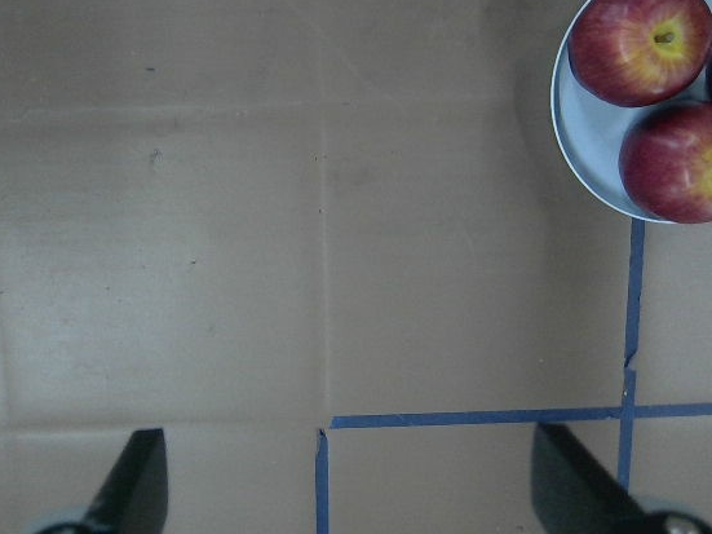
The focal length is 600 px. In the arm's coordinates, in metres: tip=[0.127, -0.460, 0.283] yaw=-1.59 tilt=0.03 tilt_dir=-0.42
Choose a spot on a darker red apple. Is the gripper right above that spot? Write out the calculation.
Darker red apple: at (641, 36)
Where the gripper would land: (316, 274)
Offset right in the image ≈ 0.191 m
Offset up in the image ≈ 0.150 m
Image right, in the arm's axes = (cos(yaw), sin(yaw)) = (cos(-1.59), sin(-1.59)) = (-0.019, -1.000)
Image up, in the arm's axes = (-sin(yaw), cos(yaw)) = (1.000, -0.019)
Move = offset right × image right + offset up × image up = 0.191 × (-0.019, -1.000) + 0.150 × (1.000, -0.019) = (0.146, -0.194) m
New position = tip + move = (0.127, -0.460) + (0.146, -0.194) = (0.273, -0.654) m
Length of the move = √(0.146² + (-0.194)²) = 0.243 m
Lined up (within 0.02 m)? 0.243 ≥ 0.02, so no
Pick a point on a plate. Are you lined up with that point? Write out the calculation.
Plate: at (589, 126)
Where the gripper would land: (316, 274)
Offset right in the image ≈ 0.193 m
Offset up in the image ≈ 0.104 m
Image right, in the arm's axes = (cos(yaw), sin(yaw)) = (cos(-1.59), sin(-1.59)) = (-0.019, -1.000)
Image up, in the arm's axes = (-sin(yaw), cos(yaw)) = (1.000, -0.019)
Move = offset right × image right + offset up × image up = 0.193 × (-0.019, -1.000) + 0.104 × (1.000, -0.019) = (0.100, -0.195) m
New position = tip + move = (0.127, -0.460) + (0.100, -0.195) = (0.227, -0.655) m
Length of the move = √(0.100² + (-0.195)²) = 0.219 m
Lined up (within 0.02 m)? 0.219 ≥ 0.02, so no
